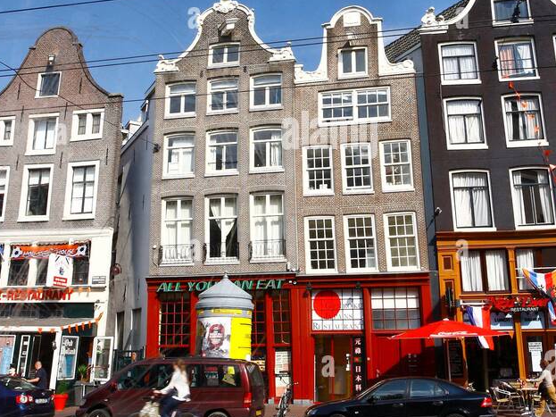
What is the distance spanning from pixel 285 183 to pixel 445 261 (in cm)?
683

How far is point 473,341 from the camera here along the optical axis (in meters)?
22.3

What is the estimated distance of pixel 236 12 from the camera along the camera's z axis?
2572 centimetres

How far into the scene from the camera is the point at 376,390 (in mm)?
14971

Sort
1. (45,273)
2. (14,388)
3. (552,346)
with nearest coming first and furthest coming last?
(14,388) < (552,346) < (45,273)

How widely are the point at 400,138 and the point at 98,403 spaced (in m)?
14.3

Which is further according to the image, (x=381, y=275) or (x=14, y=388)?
(x=381, y=275)

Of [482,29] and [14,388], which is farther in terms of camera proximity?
[482,29]

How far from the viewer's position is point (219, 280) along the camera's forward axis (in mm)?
24262

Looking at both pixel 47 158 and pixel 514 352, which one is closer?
pixel 514 352

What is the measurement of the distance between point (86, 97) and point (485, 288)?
58.6 feet

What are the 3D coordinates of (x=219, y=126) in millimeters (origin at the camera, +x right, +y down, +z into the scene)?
(-2363, -3374, 25725)

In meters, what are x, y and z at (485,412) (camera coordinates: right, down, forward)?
(4.69, 4.61, 14.07)

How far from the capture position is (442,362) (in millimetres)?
22024

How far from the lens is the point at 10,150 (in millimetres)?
26807

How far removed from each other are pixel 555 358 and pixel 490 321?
2443 millimetres

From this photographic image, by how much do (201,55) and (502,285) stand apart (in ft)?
50.0

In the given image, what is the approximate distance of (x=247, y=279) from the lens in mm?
24219

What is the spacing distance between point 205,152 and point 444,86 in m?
9.95

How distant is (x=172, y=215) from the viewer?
84.4 feet

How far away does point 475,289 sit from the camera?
22.5m

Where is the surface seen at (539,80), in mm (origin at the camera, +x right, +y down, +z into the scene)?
(10151, -4951, 23359)

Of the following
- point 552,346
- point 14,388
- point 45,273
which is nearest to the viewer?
point 14,388
